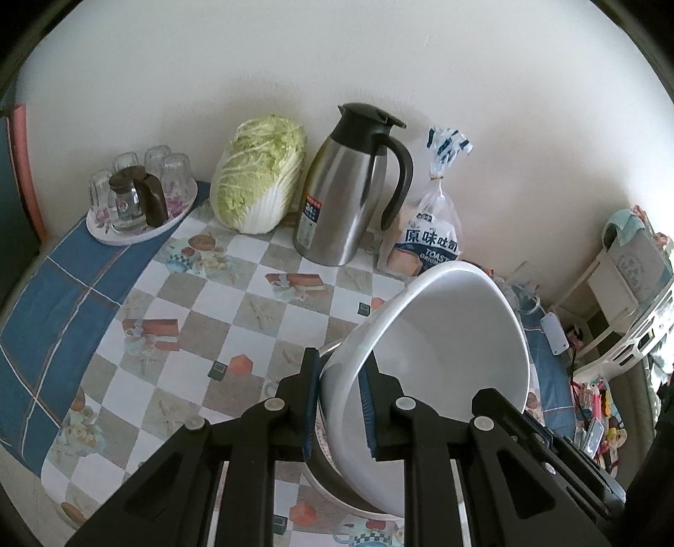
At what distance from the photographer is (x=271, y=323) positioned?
360mm

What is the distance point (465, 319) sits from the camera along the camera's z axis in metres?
0.135

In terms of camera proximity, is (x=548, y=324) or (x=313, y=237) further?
(x=548, y=324)

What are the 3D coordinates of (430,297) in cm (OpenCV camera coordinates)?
(5.1, 0.5, 13.4)

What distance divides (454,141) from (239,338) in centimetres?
48.3

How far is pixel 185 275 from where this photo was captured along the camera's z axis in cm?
36.3

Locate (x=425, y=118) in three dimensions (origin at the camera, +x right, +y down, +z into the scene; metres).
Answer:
(0.169, -0.324, 0.390)

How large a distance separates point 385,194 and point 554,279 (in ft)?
2.032

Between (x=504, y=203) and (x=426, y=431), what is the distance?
1.987 ft

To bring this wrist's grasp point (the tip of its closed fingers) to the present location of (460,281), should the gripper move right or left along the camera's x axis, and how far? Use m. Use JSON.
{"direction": "right", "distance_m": 0.061}

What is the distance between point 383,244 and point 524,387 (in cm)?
39.3

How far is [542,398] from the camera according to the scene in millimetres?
394

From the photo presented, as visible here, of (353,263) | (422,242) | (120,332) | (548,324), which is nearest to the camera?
(120,332)

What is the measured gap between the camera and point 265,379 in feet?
1.004

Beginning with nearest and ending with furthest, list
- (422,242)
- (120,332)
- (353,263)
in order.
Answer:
(120,332) < (422,242) < (353,263)

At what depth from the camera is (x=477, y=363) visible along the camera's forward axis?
137 millimetres

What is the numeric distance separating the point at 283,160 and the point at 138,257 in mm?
299

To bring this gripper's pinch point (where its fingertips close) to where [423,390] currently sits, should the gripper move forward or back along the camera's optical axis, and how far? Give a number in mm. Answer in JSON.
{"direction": "forward", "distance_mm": 29}

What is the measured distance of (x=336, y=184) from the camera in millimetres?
364

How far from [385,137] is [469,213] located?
12.61 inches

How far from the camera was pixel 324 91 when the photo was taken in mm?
377

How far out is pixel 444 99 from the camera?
35.6cm

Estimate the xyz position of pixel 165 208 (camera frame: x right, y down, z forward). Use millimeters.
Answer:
(-309, -147, 378)

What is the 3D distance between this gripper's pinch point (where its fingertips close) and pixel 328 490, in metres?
0.161

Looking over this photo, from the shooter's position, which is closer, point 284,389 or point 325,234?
point 284,389

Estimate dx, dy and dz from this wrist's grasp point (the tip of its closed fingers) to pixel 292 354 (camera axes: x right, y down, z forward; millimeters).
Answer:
(-59, 55, 208)

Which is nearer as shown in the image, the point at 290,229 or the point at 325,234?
the point at 325,234
